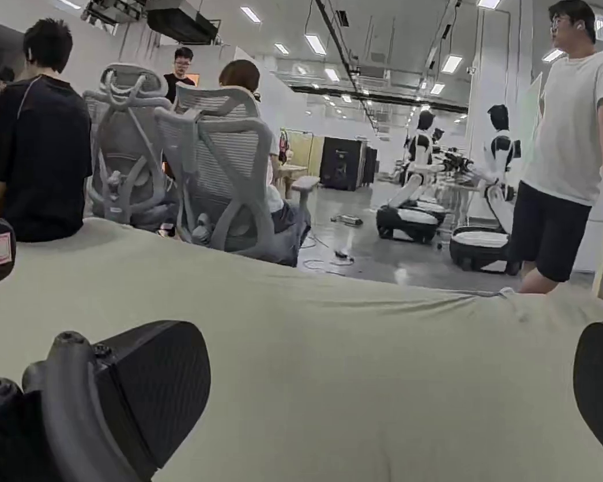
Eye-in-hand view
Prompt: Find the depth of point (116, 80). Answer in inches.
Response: 53 in

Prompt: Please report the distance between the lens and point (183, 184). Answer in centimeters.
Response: 126 cm

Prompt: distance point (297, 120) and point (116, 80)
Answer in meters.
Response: 6.77 m

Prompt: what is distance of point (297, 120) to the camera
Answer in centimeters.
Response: 769 cm

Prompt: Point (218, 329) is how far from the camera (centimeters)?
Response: 67 cm

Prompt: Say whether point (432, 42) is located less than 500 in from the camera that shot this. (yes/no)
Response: Yes

